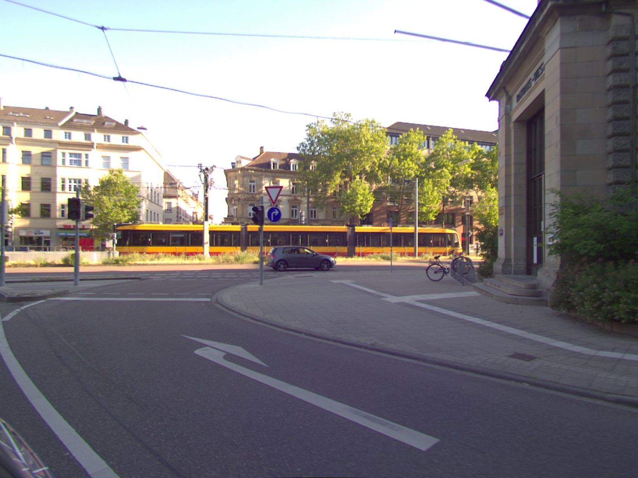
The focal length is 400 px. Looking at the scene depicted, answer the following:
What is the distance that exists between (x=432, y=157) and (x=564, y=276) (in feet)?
183

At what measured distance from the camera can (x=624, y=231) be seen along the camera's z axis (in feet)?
24.4

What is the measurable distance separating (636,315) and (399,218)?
5558 centimetres

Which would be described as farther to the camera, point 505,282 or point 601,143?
point 505,282

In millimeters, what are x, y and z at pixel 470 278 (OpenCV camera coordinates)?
(5915, 1504, 15417)

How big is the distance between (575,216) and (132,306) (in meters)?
10.5

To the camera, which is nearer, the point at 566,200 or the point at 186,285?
the point at 566,200

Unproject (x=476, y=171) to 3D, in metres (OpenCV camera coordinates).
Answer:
(24.41, -10.08, 61.18)

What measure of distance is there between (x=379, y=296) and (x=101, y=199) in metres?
47.4

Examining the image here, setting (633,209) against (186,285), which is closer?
(633,209)

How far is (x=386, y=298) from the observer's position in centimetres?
1158

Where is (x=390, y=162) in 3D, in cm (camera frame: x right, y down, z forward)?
(1027, -1067, 5657)

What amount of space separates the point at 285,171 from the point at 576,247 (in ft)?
194

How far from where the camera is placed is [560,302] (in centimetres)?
787

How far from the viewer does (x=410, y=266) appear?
2939cm

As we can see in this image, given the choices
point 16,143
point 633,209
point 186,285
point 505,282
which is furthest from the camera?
point 16,143

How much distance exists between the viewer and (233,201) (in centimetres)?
6241

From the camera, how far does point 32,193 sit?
5289 cm

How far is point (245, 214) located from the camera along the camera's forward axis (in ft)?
204

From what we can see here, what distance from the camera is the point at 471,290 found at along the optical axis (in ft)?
42.0

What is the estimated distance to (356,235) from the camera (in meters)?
41.7

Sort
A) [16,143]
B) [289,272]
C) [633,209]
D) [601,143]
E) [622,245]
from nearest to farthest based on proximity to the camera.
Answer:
[633,209], [622,245], [601,143], [289,272], [16,143]

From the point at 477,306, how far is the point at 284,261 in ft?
47.7
